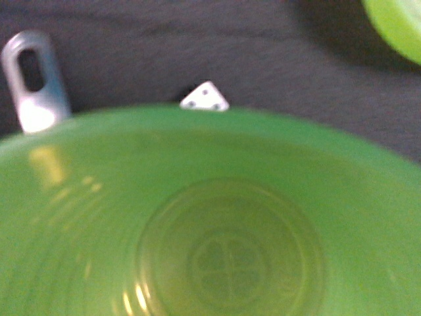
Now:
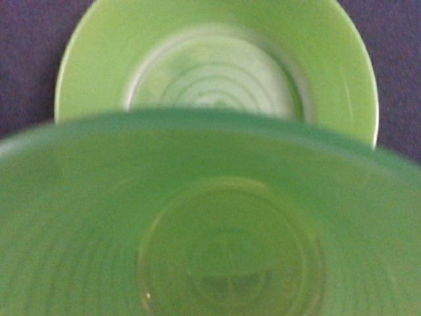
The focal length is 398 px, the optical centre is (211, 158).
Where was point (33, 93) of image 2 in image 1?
out of view
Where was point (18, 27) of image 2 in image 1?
out of view
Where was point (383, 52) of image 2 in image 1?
out of view
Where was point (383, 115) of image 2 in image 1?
out of view
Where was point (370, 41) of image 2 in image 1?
out of view
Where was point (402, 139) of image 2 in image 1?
out of view
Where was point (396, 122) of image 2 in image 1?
out of view
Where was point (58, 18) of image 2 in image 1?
out of view
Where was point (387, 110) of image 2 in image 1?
out of view
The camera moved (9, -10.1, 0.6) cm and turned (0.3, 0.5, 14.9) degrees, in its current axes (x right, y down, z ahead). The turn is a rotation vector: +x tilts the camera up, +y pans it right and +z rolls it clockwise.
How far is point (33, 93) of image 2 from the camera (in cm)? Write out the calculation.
In image 1: out of view, so can't triangulate
Depth by eye ≈ 19.3 cm
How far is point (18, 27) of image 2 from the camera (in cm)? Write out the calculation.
In image 1: out of view, so can't triangulate
Depth by eye ≈ 19.4 cm
